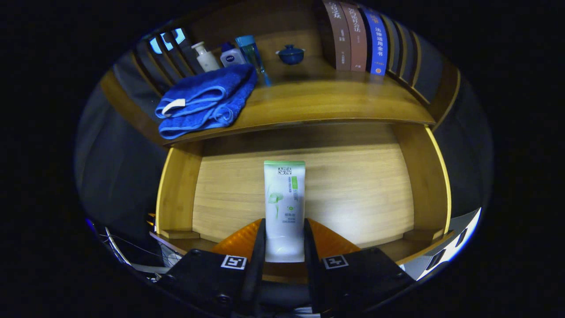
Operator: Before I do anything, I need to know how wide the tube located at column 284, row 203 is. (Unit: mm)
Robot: It's about 35 millimeters across.
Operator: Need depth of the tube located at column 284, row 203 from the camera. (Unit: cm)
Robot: It's about 12.3 centimeters away.
